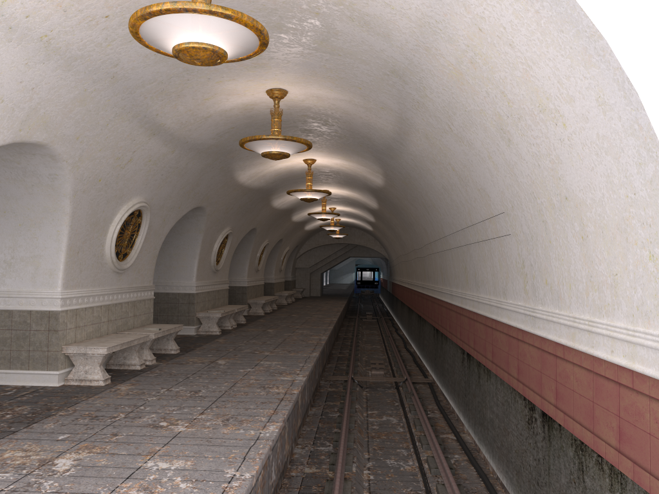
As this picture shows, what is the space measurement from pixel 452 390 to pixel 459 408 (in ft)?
2.94

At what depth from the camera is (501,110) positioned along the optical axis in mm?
4627

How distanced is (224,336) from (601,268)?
10417mm

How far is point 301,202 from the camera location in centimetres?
1943

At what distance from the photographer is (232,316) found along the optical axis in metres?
15.2

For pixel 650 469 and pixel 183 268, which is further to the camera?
pixel 183 268

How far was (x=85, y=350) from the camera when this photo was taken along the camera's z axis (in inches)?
294

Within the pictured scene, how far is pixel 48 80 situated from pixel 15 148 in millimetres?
1297

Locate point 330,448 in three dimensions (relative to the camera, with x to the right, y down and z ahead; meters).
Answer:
(0.01, 2.91, 8.24)

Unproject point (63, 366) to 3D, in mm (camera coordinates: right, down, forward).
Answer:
(-3510, 1574, 7527)

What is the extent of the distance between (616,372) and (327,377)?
34.4ft

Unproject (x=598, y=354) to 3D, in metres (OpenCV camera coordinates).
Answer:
(1.85, 0.74, 3.91)

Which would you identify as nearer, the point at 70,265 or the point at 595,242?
the point at 595,242

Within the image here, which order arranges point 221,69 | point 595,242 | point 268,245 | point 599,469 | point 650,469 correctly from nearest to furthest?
point 650,469
point 595,242
point 599,469
point 221,69
point 268,245

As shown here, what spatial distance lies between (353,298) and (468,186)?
46.2 metres

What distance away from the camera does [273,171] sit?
13297 mm

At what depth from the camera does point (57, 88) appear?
5.59 metres

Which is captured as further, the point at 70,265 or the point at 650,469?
the point at 70,265

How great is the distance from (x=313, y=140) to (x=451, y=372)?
5.24m

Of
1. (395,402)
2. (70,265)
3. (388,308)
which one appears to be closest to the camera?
(70,265)

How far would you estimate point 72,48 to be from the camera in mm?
5232

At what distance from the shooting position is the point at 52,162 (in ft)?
21.7

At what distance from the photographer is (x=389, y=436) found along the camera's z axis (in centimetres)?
931
